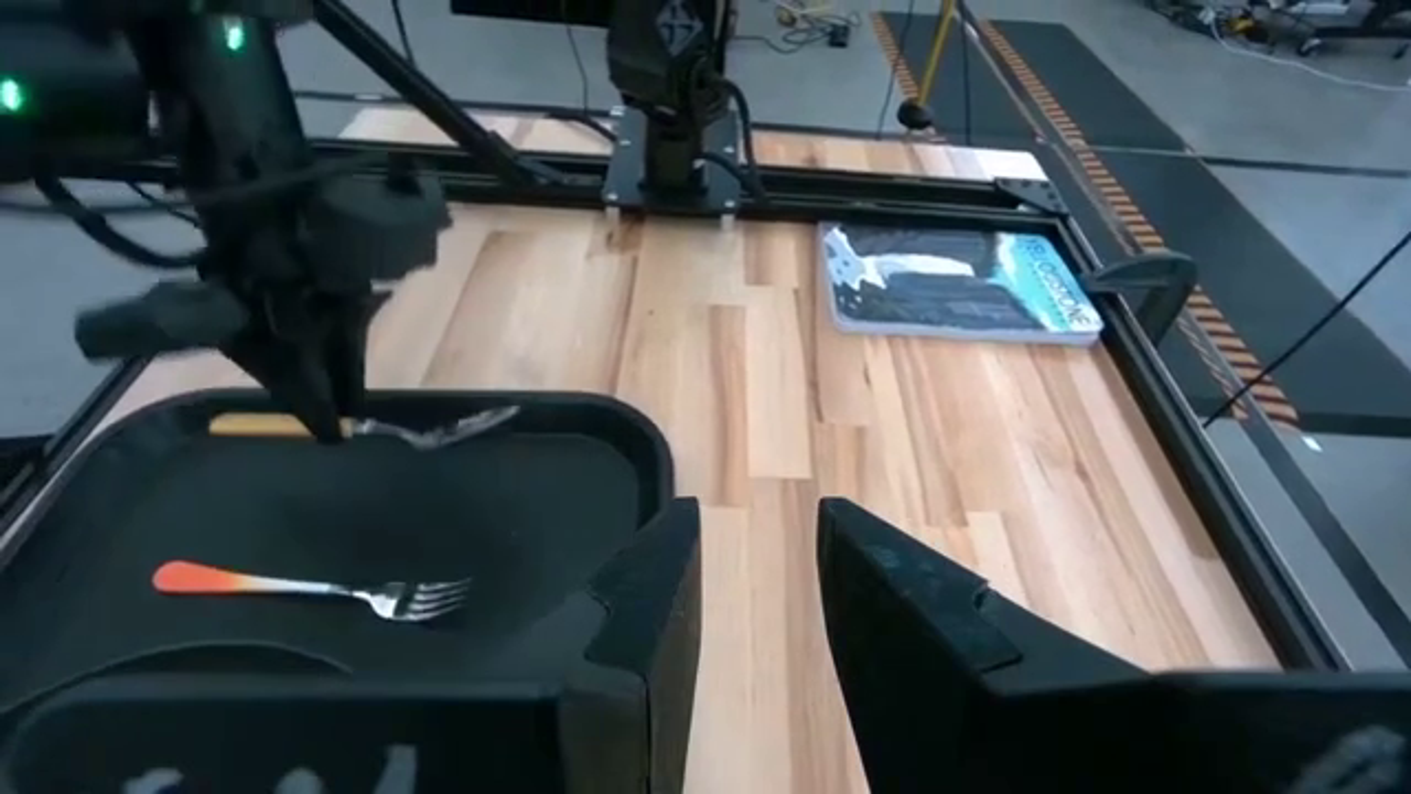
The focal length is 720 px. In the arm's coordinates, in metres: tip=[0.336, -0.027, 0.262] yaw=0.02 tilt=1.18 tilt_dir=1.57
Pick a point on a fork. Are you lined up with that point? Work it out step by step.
Fork: pixel (408, 603)
Going straight down, the gripper lands: below the image
Offset right in the image ≈ -0.150 m
Offset up in the image ≈ 0.135 m
Image right, in the arm's axes = (cos(yaw), sin(yaw)) = (cos(0.02), sin(0.02)) = (1.000, 0.020)
Image up, in the arm's axes = (-sin(yaw), cos(yaw)) = (-0.020, 1.000)
Move = offset right · image right + offset up · image up = -0.150 · (1.000, 0.020) + 0.135 · (-0.020, 1.000) = (-0.153, 0.132) m
Goal = tip + move = (0.336, -0.027) + (-0.153, 0.132) = (0.183, 0.105) m
Length of the move = √((-0.153)² + 0.132²) = 0.202 m
Lined up (within 0.02 m)? 0.202 ≥ 0.02, so no
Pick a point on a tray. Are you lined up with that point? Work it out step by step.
Tray: pixel (525, 508)
Going straight down, the gripper lands: below the image
Offset right in the image ≈ -0.100 m
Offset up in the image ≈ 0.202 m
Image right, in the arm's axes = (cos(yaw), sin(yaw)) = (cos(0.02), sin(0.02)) = (1.000, 0.020)
Image up, in the arm's axes = (-sin(yaw), cos(yaw)) = (-0.020, 1.000)
Move = offset right · image right + offset up · image up = -0.100 · (1.000, 0.020) + 0.202 · (-0.020, 1.000) = (-0.104, 0.200) m
Goal = tip + move = (0.336, -0.027) + (-0.104, 0.200) = (0.232, 0.173) m
Length of the move = √((-0.104)² + 0.200²) = 0.225 m
Lined up (within 0.02 m)? 0.225 ≥ 0.02, so no
